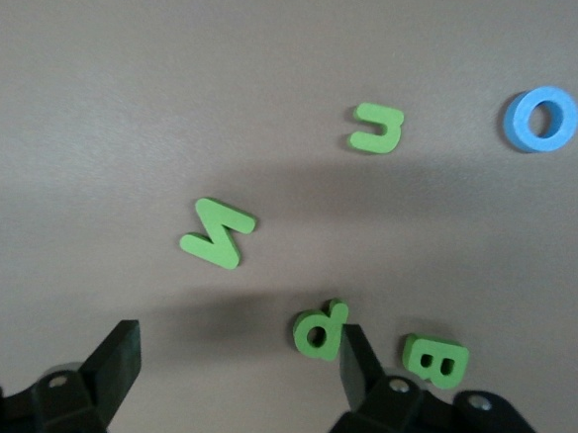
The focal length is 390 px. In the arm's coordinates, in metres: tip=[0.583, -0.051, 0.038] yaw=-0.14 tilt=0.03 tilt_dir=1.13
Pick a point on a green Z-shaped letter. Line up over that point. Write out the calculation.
Green Z-shaped letter: at (218, 248)
Spot straight below the gripper: (244, 312)
Error right in the image ≈ -0.012 m
Error up in the image ≈ 0.037 m
Image right, in the arm's axes = (cos(yaw), sin(yaw)) = (cos(-0.14), sin(-0.14)) = (0.990, -0.140)
Image up, in the arm's axes = (-sin(yaw), cos(yaw)) = (0.140, 0.990)
Move = error right × image right + error up × image up = -0.012 × (0.990, -0.140) + 0.037 × (0.140, 0.990) = (-0.007, 0.038) m
Goal = tip + move = (0.583, -0.051) + (-0.007, 0.038) = (0.576, -0.013) m
Distance to move = √((-0.007)² + 0.038²) = 0.039 m
Lined up to begin with (within 0.02 m)? 0.039 ≥ 0.02, so no
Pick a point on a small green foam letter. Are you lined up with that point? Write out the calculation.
Small green foam letter: at (437, 360)
Spot straight below the gripper: (244, 312)
Error right in the image ≈ 0.102 m
Error up in the image ≈ -0.026 m
Image right, in the arm's axes = (cos(yaw), sin(yaw)) = (cos(-0.14), sin(-0.14)) = (0.990, -0.140)
Image up, in the arm's axes = (-sin(yaw), cos(yaw)) = (0.140, 0.990)
Move = error right × image right + error up × image up = 0.102 × (0.990, -0.140) + (-0.026) × (0.140, 0.990) = (0.097, -0.040) m
Goal = tip + move = (0.583, -0.051) + (0.097, -0.040) = (0.680, -0.091) m
Distance to move = √(0.097² + (-0.040)²) = 0.105 m
Lined up (within 0.02 m)? 0.105 ≥ 0.02, so no
